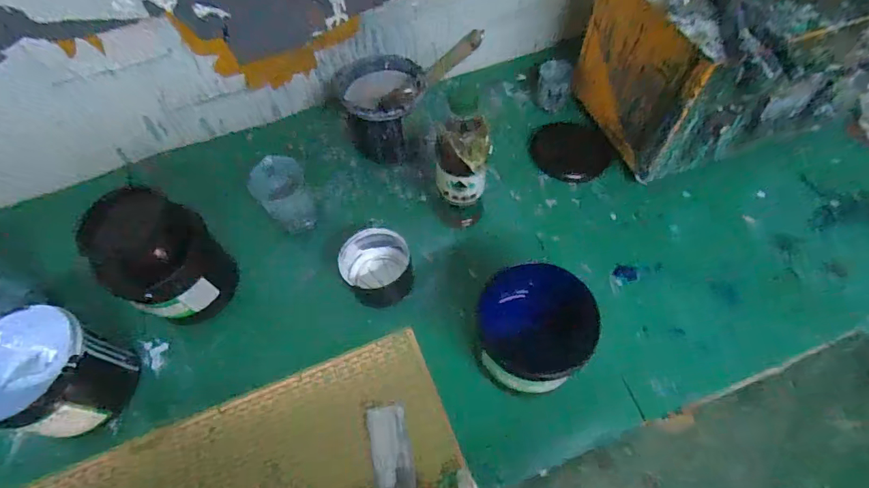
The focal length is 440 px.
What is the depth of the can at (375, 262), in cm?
58.3
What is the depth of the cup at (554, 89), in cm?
75.1
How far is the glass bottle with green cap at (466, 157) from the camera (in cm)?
56.9
